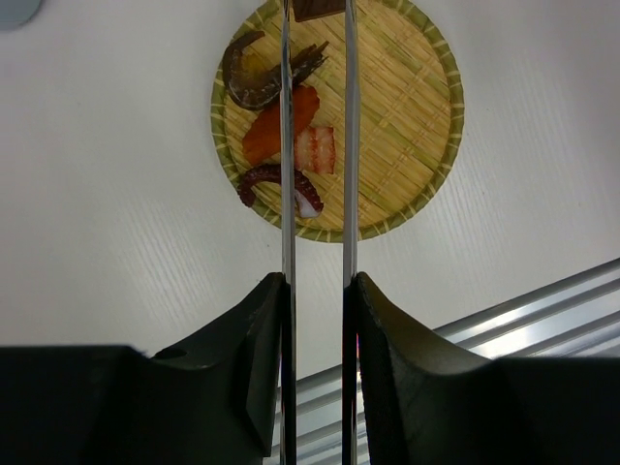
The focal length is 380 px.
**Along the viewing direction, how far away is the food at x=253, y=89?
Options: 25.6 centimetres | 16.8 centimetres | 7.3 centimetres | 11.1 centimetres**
25.6 centimetres

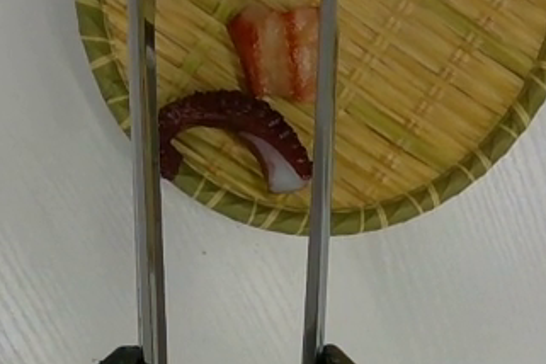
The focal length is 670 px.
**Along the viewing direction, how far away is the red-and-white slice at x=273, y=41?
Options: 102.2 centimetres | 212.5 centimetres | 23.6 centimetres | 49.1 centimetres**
23.6 centimetres

